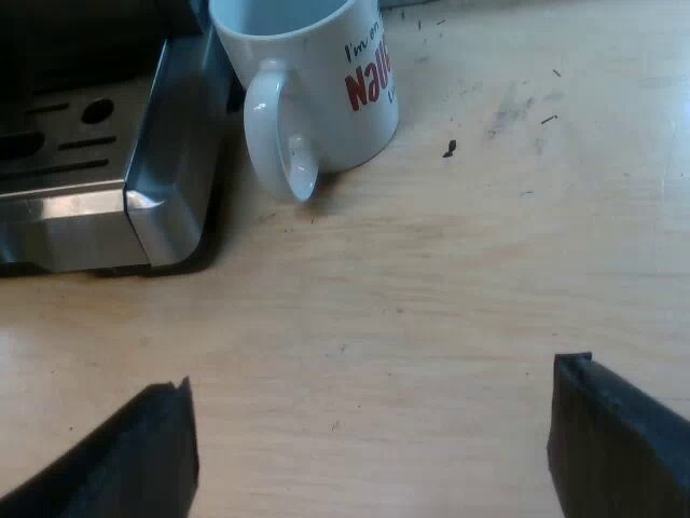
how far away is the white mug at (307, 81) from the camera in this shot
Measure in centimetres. Approximately 31.9 centimetres
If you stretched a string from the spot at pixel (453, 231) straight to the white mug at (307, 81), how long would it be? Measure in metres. Approximately 0.104 metres
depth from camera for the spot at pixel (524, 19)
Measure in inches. Approximately 16.2 inches
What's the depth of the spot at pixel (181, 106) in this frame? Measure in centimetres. Approximately 35.3 centimetres
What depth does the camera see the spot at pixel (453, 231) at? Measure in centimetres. Approximately 33.8 centimetres
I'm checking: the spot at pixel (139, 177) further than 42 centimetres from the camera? Nope
